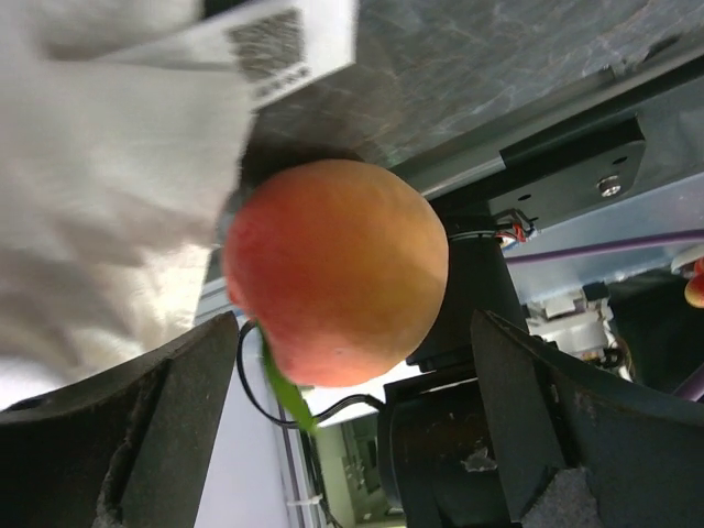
Query: In this photo, does the surface at [157, 392] lie less than 15 centimetres from the point the shot was taken from? (yes/no)
Result: Yes.
Query: Please report the distance between the lens and the surface at [286, 77]. No need to be exact. Don't use digits.
Result: Ten centimetres.
Query: between the surface at [133, 365] and the surface at [590, 102] which is further from camera
Result: The surface at [590, 102].
Query: From this vantage point, how far off is the surface at [248, 96]? No need to be exact. Don't use digits.
Result: Ten centimetres.
Query: So how far away from us is the surface at [422, 166] in this picture? No need to be exact. Don't use digits.
Result: Eighteen centimetres.
Query: How far back from the lens is the surface at [106, 131]? No need to be exact. Don't use digits.
Result: Eight centimetres.
Query: Measure how far the surface at [157, 392] and the surface at [106, 131] are from each other. No need to be exact. Don't use digits.
Result: Five centimetres.
